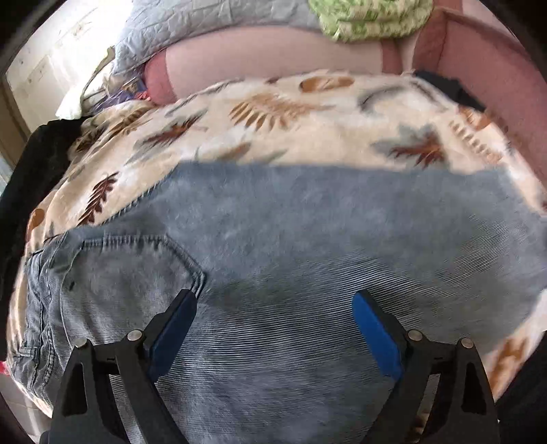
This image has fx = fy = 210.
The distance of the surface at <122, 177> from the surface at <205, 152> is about 14 centimeters.
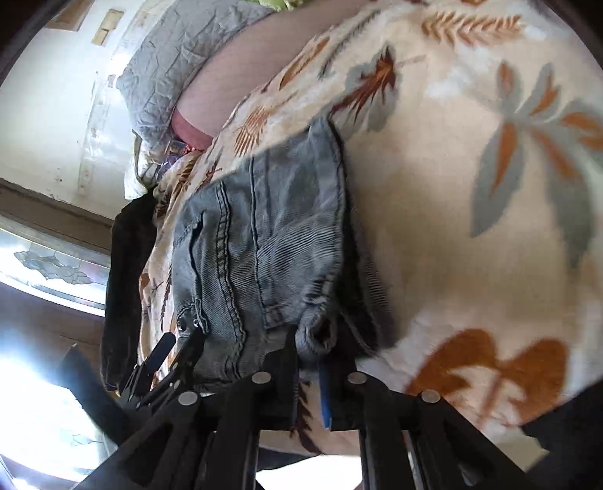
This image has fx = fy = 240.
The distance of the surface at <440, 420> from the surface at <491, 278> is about 7 centimeters.
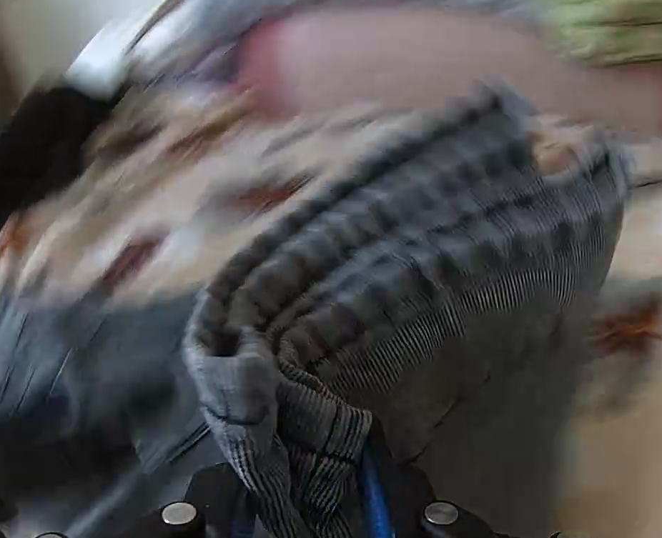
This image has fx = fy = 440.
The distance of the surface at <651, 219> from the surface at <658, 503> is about 29 centimeters.
